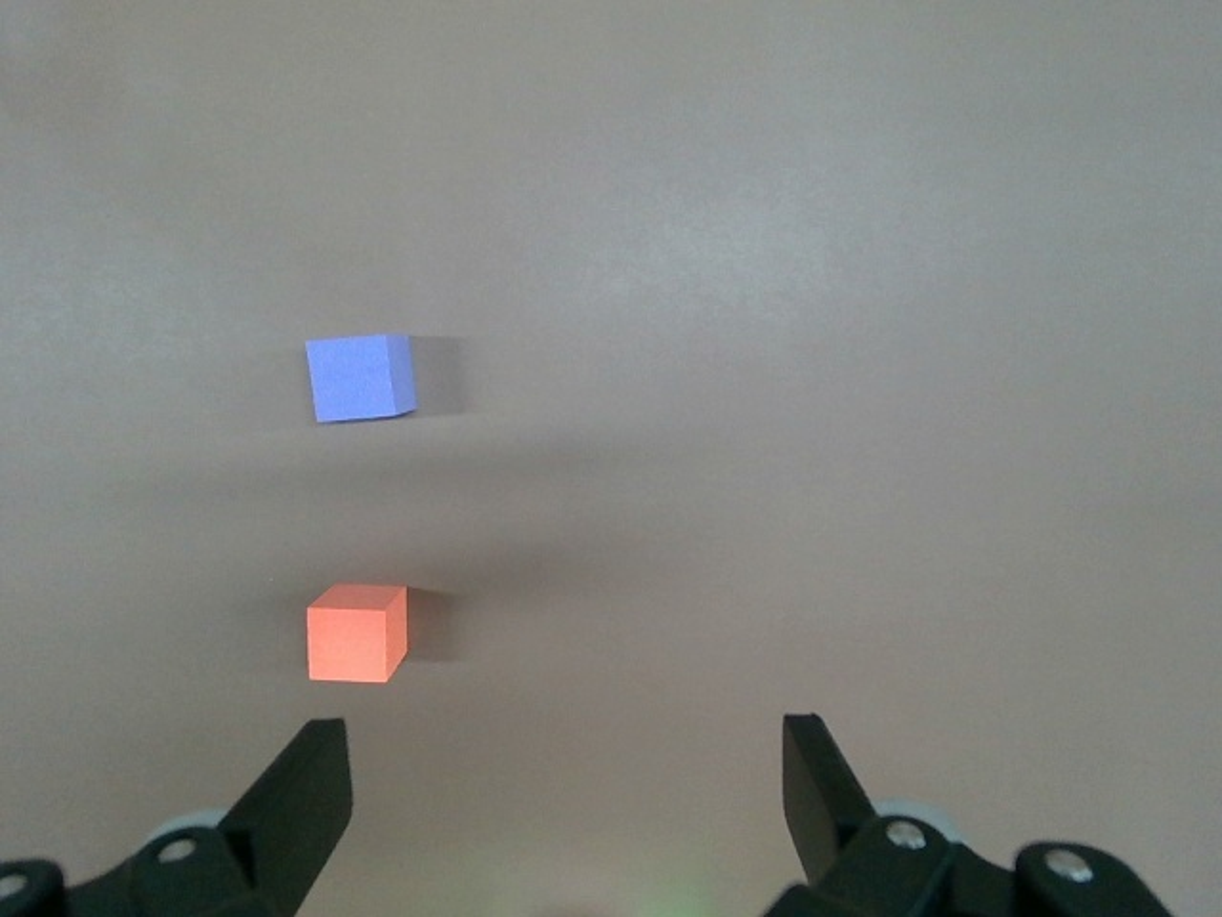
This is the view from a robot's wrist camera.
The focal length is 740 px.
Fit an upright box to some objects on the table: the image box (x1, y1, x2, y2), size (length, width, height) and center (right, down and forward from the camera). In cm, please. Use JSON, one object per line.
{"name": "blue cube", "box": [306, 334, 416, 422], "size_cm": [6.6, 5.9, 6.2], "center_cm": [-18.5, -6.3, 56.7]}
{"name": "orange cube", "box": [307, 583, 409, 682], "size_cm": [6.9, 6.6, 5.8], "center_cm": [-20.1, 13.7, 60.2]}

